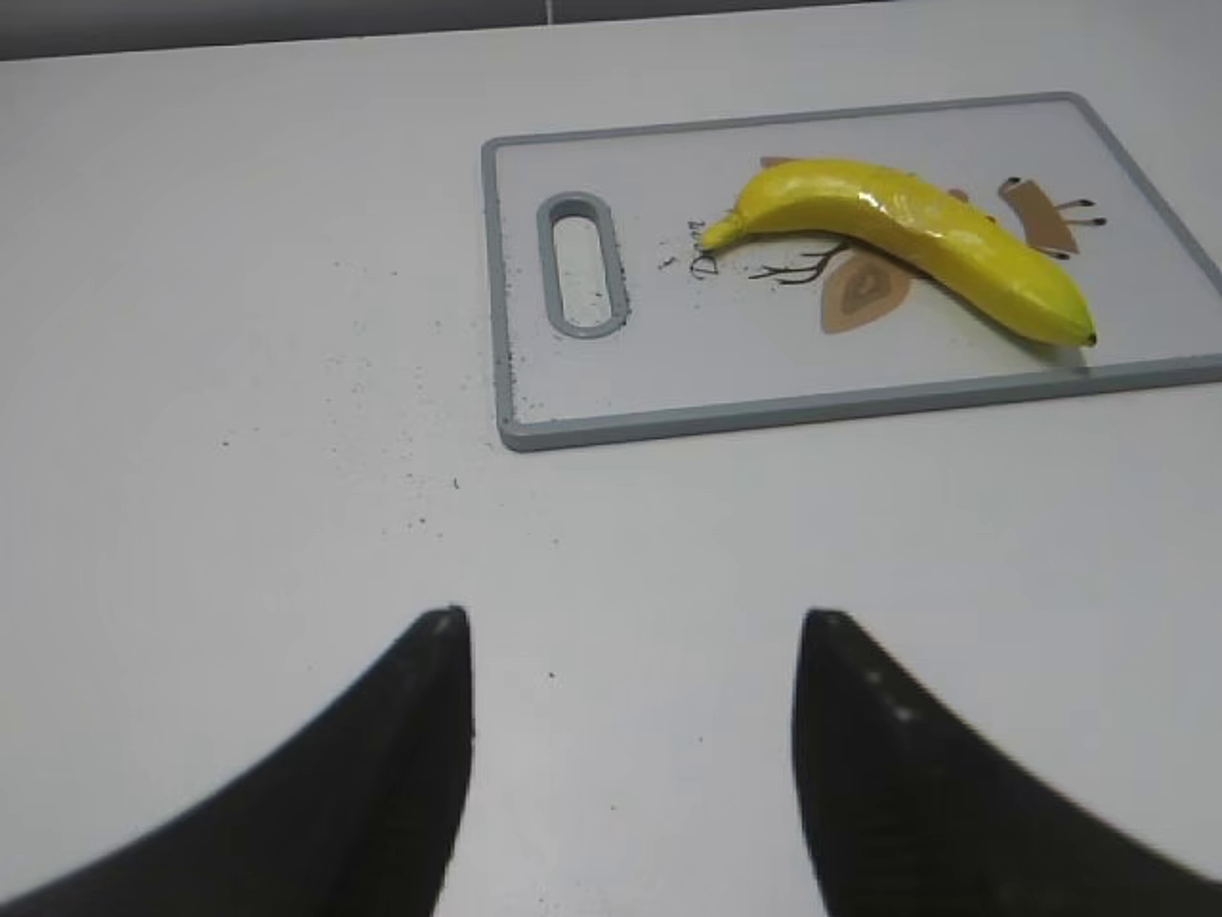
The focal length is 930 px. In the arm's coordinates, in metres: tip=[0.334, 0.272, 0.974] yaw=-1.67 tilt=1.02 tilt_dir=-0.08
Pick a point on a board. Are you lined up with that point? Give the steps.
Board: pixel (764, 411)
Spot straight below the gripper: below the picture
Offset right in the picture ≈ 0.057 m
Offset up in the picture ≈ 0.217 m
Picture right, in the arm's axes = (cos(yaw), sin(yaw)) = (cos(-1.67), sin(-1.67)) = (-0.099, -0.995)
Picture up, in the arm's axes = (-sin(yaw), cos(yaw)) = (0.995, -0.099)
Move = offset right × picture right + offset up × picture up = 0.057 × (-0.099, -0.995) + 0.217 × (0.995, -0.099) = (0.210, -0.078) m
Goal = tip + move = (0.334, 0.272) + (0.210, -0.078) = (0.544, 0.194) m
Distance to move = √(0.210² + (-0.078)²) = 0.224 m
Lined up (within 0.02 m)? 0.224 ≥ 0.02, so no
